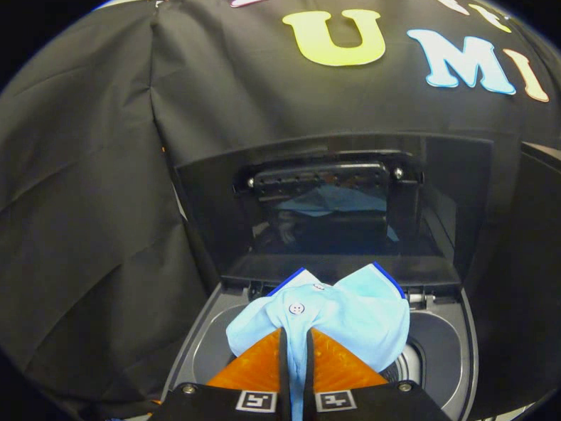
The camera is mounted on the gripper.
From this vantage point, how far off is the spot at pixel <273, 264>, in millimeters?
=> 330 millimeters
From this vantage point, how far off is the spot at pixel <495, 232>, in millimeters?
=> 598 millimeters
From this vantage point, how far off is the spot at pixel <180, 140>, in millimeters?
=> 671 millimeters
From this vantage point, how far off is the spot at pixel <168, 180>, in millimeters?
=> 691 millimeters
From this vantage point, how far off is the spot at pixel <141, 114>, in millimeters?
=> 577 millimeters
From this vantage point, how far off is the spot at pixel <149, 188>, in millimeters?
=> 632 millimeters
